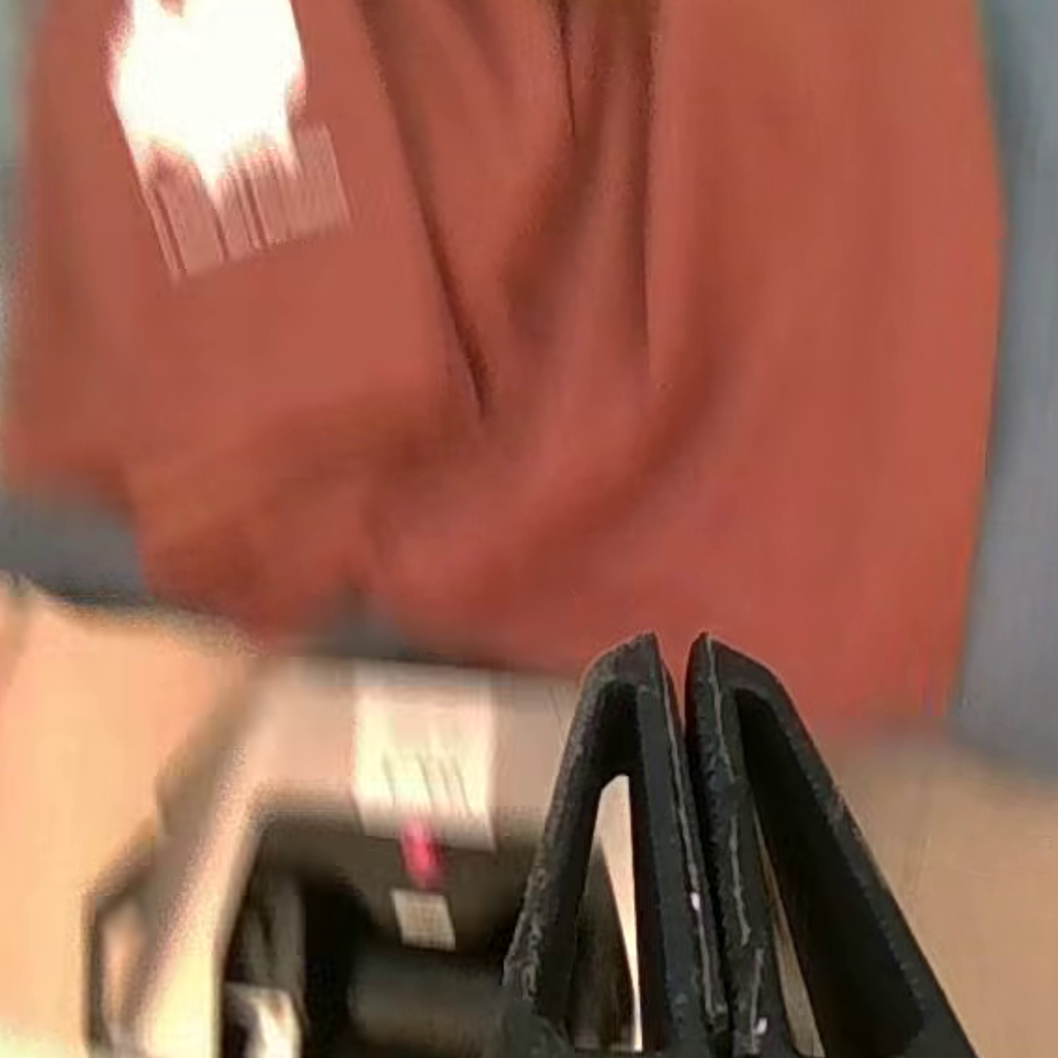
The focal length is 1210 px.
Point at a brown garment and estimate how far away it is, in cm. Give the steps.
Location: (570, 407)
Edge pixels: (16, 286), (992, 371)
Apparent size = sqrt((992 - 16)^2 + (371 - 286)^2) = 980 px
True size: about 36.0 cm
Depth = focal length * true size / apparent size = 1210 * 36.0 / 980 = 44.4 cm
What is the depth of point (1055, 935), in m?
0.964
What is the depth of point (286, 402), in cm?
44.7
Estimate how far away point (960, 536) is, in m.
0.418
